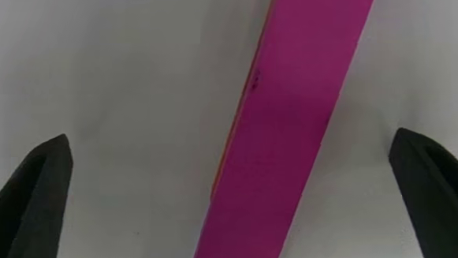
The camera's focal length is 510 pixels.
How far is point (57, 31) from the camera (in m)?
0.125
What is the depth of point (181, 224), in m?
0.136
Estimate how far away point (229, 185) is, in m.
0.120
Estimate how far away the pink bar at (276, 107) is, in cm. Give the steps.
True span ≈ 2.1 cm
Opposite edges: (242, 95), (327, 125)
Span in pixels = √((327 - 242)² + (125 - 95)²) = 90 px
Distance from the camera = focal length × true span / span in pixels = 510 × 2.1 / 90 = 11.9 cm
